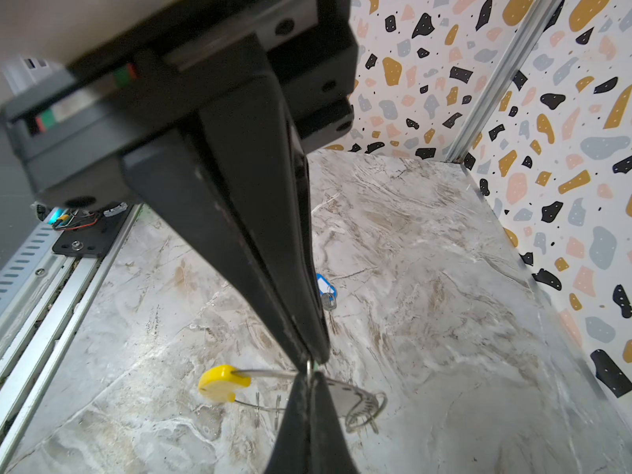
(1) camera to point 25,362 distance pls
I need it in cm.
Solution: approx. 29.9 centimetres
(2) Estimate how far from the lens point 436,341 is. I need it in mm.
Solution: approx. 398 millimetres
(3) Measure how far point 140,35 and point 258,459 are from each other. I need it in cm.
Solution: approx. 34.6 centimetres
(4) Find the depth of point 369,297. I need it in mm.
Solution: approx. 425 millimetres
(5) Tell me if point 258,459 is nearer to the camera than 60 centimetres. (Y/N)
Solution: Y
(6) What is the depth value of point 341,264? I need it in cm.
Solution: approx. 45.6 centimetres
